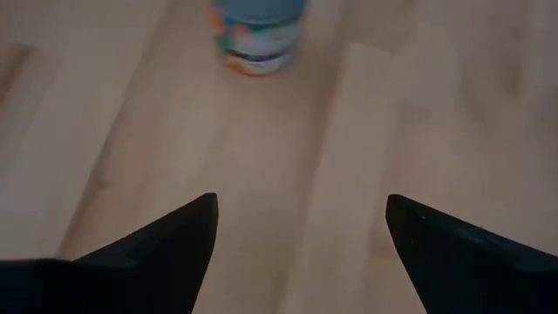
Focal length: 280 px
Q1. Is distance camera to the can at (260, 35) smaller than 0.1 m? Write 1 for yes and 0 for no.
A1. 0

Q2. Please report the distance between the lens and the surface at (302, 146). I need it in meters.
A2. 0.208 m

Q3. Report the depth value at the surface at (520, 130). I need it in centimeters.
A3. 23.6 cm

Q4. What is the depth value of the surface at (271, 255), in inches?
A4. 7.5 in

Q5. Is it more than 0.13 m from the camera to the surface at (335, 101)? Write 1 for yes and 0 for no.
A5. 1

